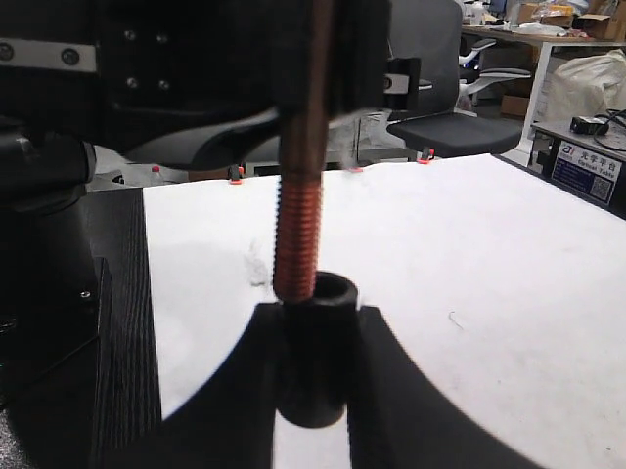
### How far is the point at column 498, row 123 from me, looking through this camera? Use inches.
89.0

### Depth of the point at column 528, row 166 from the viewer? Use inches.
34.9

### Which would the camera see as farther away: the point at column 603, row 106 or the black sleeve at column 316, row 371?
point at column 603, row 106

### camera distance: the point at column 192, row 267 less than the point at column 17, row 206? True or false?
false

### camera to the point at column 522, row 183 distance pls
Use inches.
29.0

